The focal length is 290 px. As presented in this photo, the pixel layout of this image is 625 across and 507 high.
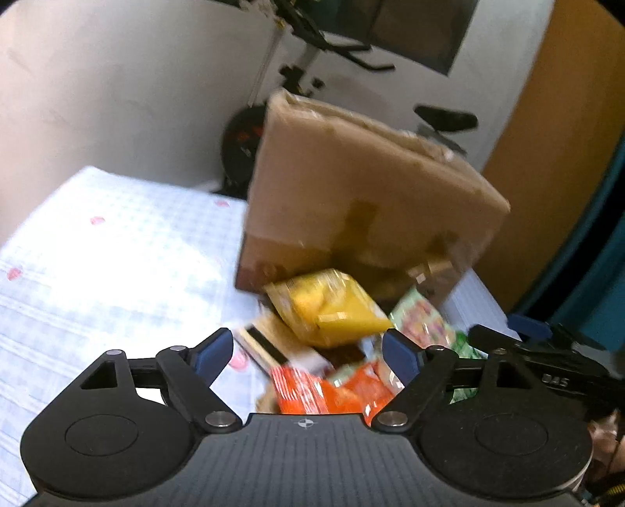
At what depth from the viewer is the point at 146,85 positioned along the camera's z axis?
2.625ft

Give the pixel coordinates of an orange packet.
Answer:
[332, 394]

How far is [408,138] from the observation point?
387 millimetres

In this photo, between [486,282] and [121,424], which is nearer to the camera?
[121,424]

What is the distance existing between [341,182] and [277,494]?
228 millimetres

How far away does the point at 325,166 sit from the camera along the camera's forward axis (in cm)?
22.7

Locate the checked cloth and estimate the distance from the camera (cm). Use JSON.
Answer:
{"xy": [98, 273], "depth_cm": 28.2}

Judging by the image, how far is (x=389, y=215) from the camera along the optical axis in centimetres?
25.6

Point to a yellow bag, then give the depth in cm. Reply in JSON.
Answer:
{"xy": [328, 308], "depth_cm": 25.5}

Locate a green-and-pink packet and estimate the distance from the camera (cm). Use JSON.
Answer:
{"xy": [422, 320], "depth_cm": 27.5}

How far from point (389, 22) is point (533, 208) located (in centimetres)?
119.5

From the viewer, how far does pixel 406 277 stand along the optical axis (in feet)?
1.007

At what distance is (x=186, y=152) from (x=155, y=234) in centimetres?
103.0

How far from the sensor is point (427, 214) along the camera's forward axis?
254 mm

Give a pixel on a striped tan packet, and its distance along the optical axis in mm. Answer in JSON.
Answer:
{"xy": [274, 347], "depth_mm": 270}

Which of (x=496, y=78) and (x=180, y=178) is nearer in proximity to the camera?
(x=496, y=78)

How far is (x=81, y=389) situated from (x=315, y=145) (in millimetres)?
213

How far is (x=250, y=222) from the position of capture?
27.6 centimetres

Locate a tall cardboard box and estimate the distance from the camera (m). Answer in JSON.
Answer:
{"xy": [352, 195], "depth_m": 0.244}

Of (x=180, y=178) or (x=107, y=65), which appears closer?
(x=107, y=65)

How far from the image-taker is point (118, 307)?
0.859 ft

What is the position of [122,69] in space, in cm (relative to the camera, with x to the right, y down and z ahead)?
(-66.2, -67.1, 66.7)

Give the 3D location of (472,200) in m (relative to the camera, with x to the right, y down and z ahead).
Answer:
(0.152, -0.059, 0.243)
